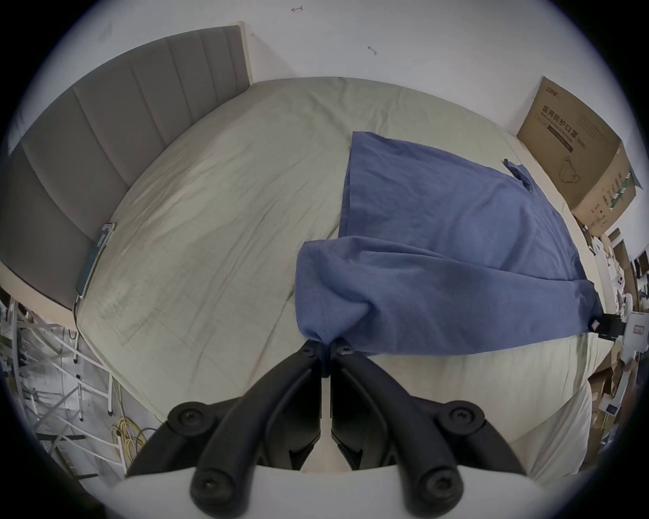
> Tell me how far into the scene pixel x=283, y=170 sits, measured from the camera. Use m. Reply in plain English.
From the lens, pixel x=283, y=170 is about 0.258 meters away.
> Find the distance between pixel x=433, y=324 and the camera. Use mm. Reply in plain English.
Pixel x=433, y=324 is at a depth of 153 millimeters.
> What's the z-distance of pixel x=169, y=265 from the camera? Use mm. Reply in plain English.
The distance between the lens and pixel x=169, y=265 is 188 millimeters.
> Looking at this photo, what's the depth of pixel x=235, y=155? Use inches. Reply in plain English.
Relative to the camera, pixel x=235, y=155 sits at a depth of 11.3 inches.
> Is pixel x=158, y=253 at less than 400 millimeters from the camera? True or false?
true
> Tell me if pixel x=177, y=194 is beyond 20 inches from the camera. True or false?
false
